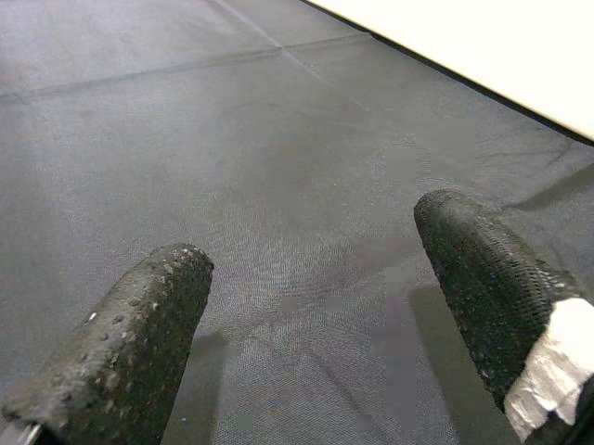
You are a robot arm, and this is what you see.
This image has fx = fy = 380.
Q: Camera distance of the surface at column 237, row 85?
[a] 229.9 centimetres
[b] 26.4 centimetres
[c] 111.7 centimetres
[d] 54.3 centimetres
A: b
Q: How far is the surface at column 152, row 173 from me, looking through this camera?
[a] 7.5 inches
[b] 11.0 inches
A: a
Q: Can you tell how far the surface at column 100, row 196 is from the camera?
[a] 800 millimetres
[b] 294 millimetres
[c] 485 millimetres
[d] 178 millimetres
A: d
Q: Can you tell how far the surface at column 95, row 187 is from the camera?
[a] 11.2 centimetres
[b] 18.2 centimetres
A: b
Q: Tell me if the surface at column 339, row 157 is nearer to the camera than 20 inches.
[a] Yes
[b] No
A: a
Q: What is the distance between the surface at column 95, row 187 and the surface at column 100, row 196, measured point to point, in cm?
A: 0.8 centimetres.
